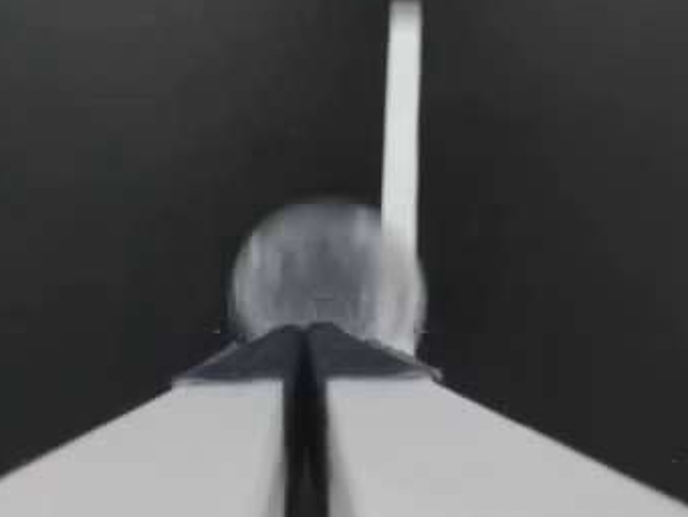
### Depth of the spot at x=57, y=124 from the viewer? Reply in plain English.
Estimated at 36.8 cm.

### Can you estimate how far the cup seen at x=325, y=271 is from the spot at x=49, y=408? Reply in plain English.
They're about 7.9 cm apart.

### Which one is closer up, the spot at x=277, y=120 or the cup seen at x=325, y=271? Reply in plain English.
The cup seen at x=325, y=271 is nearer the lens.

### The spot at x=422, y=59 is how far from the camera? Reply in plain English.
Depth: 38.4 cm.

### Estimate the camera's range to the spot at x=49, y=408. Reply in plain English.
I'd say 31.2 cm.

### For this image, determine the depth of the spot at x=311, y=251. Reply in plain English.
Maybe 28.9 cm.

